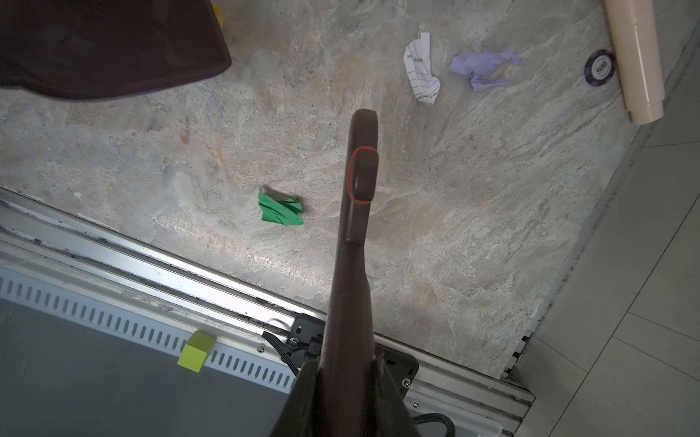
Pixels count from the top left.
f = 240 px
the purple chip physical width - 4.0cm
depth of the purple chip - 31.9cm
